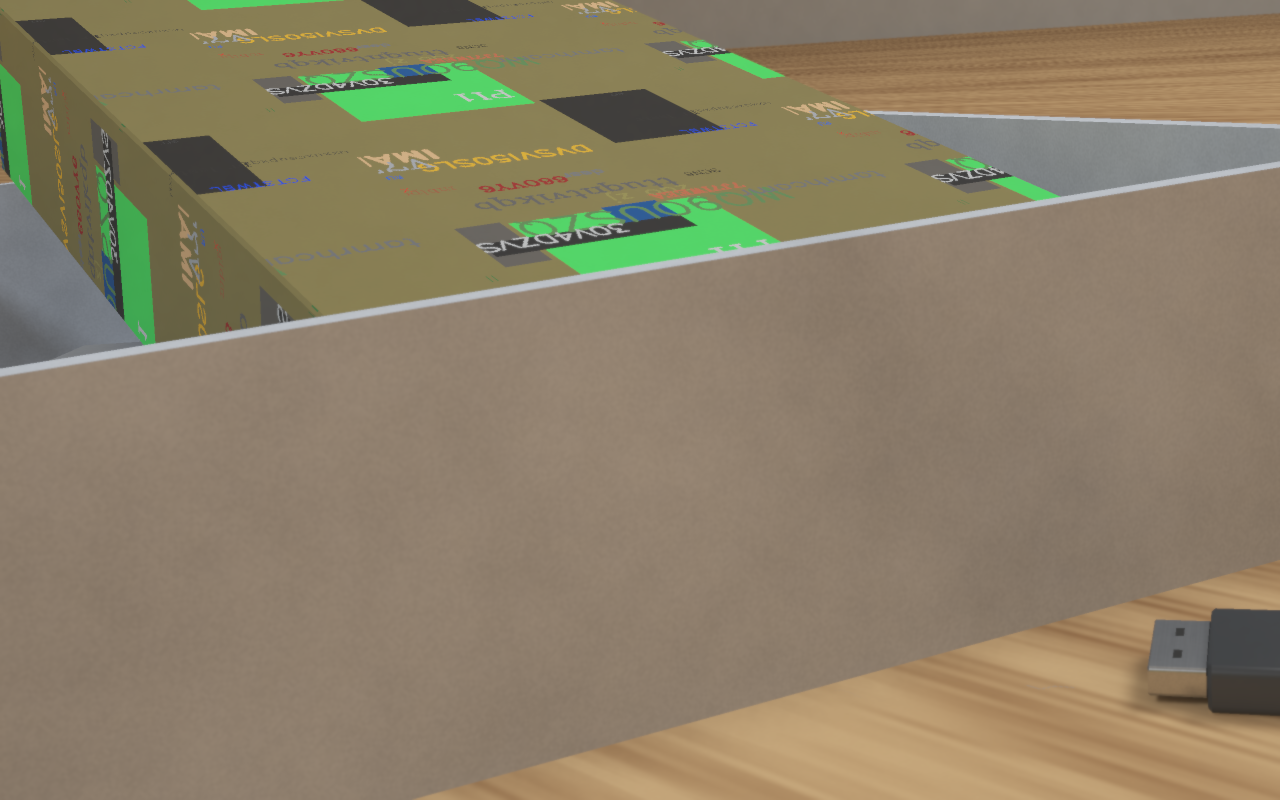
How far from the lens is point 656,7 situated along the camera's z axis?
386.5 cm

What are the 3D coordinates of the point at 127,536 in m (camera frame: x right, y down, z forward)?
(-0.071, 0.019, 0.236)

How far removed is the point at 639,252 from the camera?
35.2cm

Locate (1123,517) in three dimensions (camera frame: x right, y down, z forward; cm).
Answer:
(8.8, 2.1, 30.7)

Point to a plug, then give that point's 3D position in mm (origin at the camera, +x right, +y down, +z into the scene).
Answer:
(1220, 660), at (90, 40, 262)

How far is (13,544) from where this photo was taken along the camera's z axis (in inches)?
9.05

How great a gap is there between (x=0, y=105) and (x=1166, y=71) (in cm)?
137.5

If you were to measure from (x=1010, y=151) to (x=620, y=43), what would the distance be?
0.123 metres

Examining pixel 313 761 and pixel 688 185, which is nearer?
pixel 313 761

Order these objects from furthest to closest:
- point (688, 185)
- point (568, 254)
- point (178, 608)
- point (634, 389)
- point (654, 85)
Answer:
point (654, 85) → point (688, 185) → point (568, 254) → point (634, 389) → point (178, 608)

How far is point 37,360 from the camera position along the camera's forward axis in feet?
1.979

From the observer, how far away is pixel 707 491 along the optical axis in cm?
27.2

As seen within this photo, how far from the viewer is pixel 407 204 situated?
37.0cm

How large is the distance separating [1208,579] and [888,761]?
0.310ft

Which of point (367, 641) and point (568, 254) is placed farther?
point (568, 254)

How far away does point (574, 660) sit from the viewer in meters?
0.267

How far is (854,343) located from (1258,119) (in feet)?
3.130

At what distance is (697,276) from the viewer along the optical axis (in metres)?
0.264
